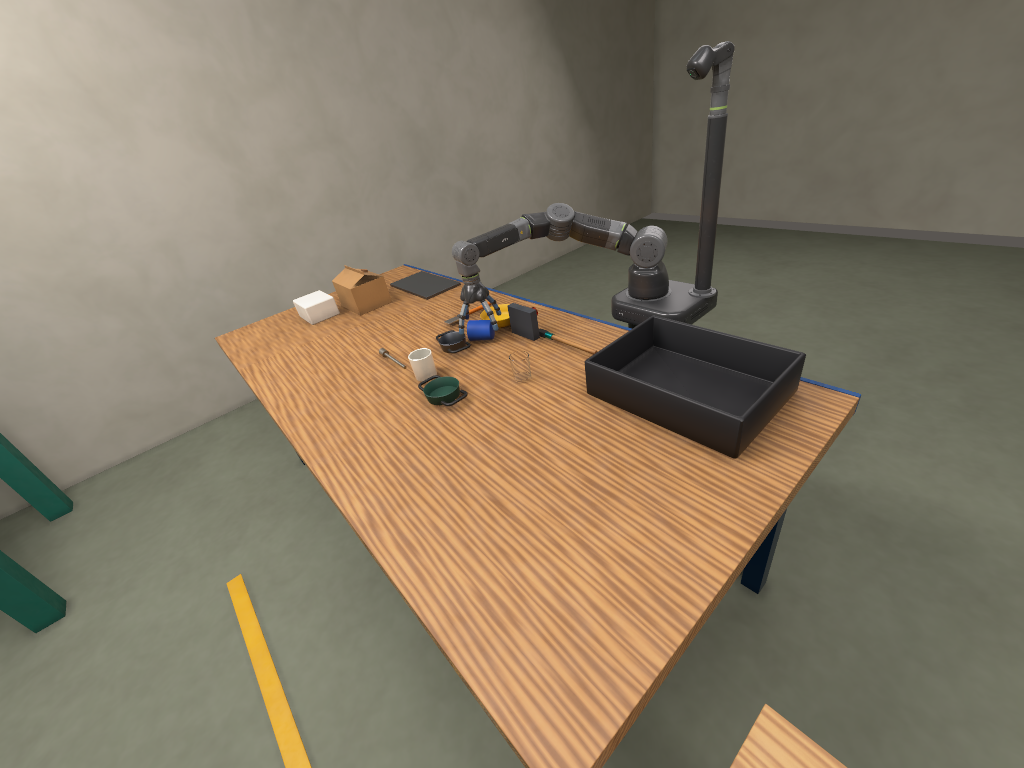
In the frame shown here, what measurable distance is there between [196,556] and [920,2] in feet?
19.236

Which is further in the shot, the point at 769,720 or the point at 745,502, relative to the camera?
the point at 745,502

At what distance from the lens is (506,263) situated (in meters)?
4.259

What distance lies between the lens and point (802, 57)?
381.2 cm

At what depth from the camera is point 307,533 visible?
6.602 ft

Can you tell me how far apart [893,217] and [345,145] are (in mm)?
4634

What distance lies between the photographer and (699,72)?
1150 mm

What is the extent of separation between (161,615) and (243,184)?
2.379 meters

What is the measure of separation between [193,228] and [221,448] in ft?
4.404

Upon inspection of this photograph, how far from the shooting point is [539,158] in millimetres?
4104

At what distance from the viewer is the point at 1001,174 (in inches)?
129.33

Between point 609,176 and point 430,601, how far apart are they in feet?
16.432

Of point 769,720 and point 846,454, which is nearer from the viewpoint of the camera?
point 769,720

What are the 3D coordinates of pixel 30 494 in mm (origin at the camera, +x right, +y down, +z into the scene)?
(-2537, 582, 2282)

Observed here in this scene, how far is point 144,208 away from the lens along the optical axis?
2428 mm

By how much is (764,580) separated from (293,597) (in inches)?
69.44

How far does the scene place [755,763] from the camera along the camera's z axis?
1.843 feet

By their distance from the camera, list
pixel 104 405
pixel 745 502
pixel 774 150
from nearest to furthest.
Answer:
pixel 745 502, pixel 104 405, pixel 774 150

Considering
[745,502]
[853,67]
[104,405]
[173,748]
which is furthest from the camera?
[853,67]

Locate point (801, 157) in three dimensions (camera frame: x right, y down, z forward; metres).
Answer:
(2.775, -2.171, 4.152)

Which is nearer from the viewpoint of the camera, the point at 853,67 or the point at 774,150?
the point at 853,67

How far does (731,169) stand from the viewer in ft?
15.274

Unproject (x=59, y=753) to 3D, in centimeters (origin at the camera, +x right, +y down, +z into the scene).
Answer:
(-146.7, 119.8, 140.4)
